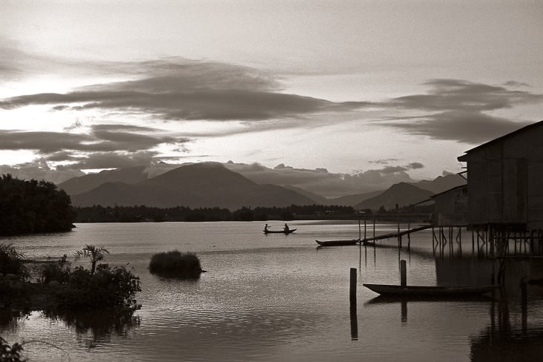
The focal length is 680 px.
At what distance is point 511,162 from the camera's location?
3925 centimetres

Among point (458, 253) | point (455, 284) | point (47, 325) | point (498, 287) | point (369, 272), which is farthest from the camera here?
point (458, 253)

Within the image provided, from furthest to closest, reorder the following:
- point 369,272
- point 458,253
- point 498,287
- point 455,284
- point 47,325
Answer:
point 458,253, point 369,272, point 455,284, point 498,287, point 47,325

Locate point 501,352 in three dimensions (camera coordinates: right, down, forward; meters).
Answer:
(7.79, 5.81, 22.98)

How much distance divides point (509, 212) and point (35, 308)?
2613cm

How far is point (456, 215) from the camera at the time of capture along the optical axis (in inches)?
2749

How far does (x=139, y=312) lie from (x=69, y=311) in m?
3.14

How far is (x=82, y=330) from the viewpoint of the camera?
1078 inches

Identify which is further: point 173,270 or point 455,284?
point 173,270

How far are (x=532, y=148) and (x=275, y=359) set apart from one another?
23.3 m

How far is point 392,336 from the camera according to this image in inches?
1019

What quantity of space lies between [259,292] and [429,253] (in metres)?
41.1

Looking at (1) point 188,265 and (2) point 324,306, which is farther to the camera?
(1) point 188,265

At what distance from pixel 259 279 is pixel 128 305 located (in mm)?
16237

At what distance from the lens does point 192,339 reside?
25516 mm

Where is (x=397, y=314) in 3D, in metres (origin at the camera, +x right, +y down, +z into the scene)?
(5.69, 6.02, 30.58)

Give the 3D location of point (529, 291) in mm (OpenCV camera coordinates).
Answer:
(14059, 6008, 37062)

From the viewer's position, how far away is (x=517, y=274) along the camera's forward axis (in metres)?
48.1

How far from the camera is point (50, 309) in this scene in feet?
104

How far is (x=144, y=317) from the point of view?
99.2ft

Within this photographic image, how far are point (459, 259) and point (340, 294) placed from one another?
1176 inches

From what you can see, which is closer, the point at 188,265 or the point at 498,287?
the point at 498,287

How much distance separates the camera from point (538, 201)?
126ft
